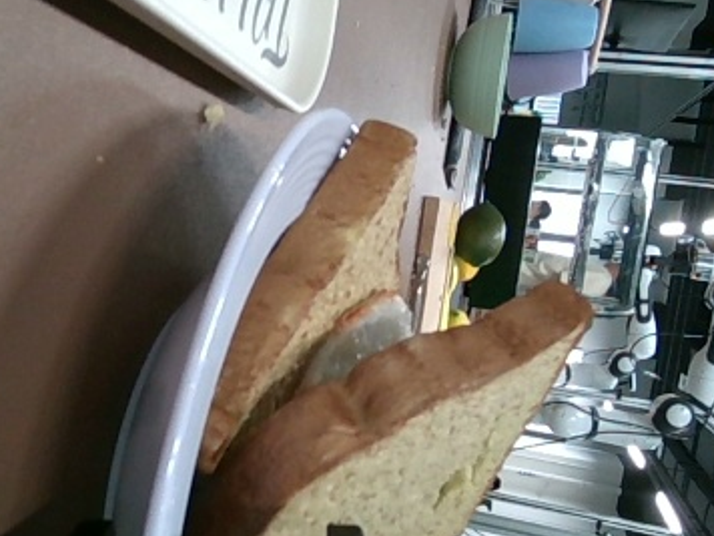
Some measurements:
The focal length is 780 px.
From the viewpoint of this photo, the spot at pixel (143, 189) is 181 mm away.
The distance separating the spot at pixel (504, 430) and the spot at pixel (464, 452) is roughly 25 mm.
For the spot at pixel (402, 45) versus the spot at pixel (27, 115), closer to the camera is the spot at pixel (27, 115).
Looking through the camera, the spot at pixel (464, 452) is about 235 mm away.
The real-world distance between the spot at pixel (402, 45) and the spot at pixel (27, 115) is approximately 429 mm.
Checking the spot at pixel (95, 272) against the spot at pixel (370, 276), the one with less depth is the spot at pixel (95, 272).
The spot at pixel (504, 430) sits 255 mm from the camera.
